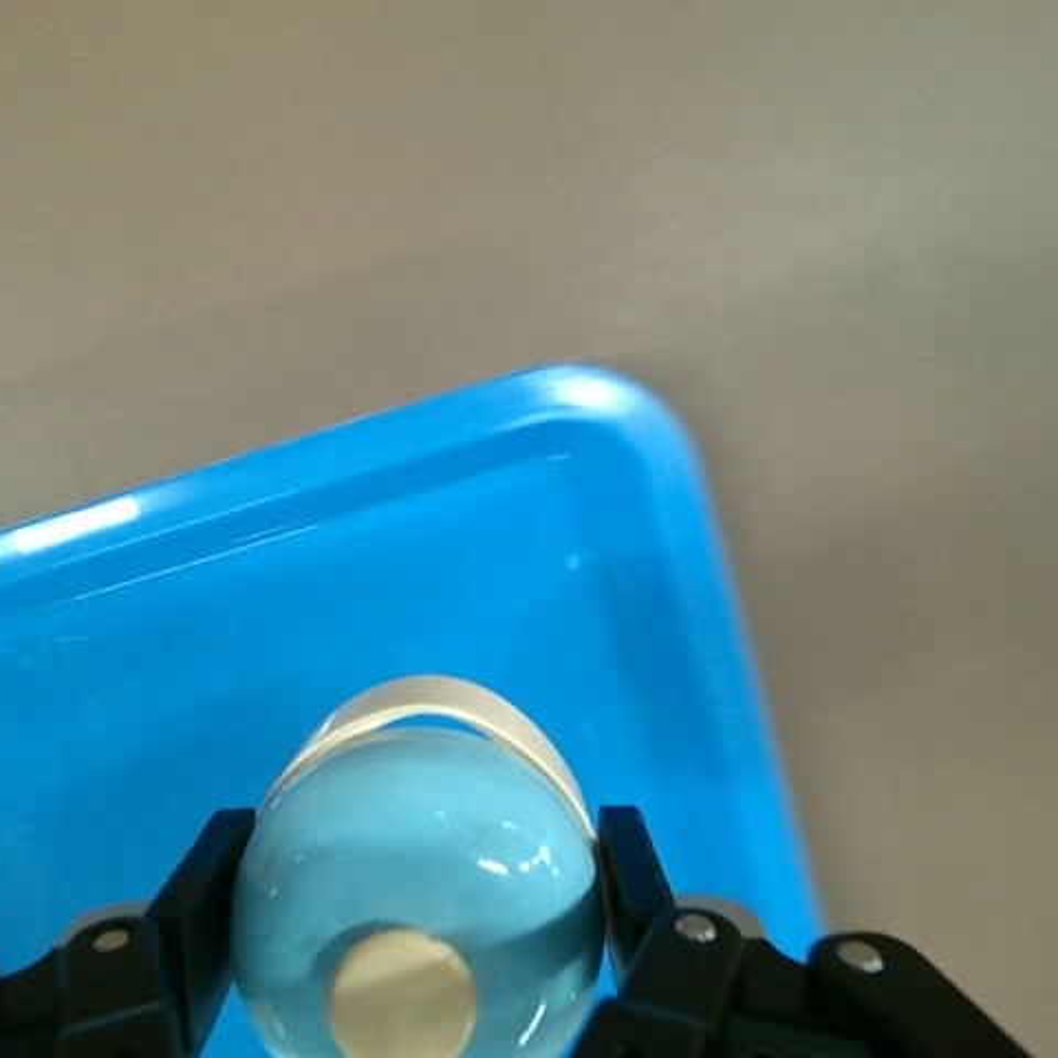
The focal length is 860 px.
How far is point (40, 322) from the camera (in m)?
0.25
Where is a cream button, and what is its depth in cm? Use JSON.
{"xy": [404, 999], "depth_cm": 11.5}
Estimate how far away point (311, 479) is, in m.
0.22
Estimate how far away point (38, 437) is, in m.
0.25
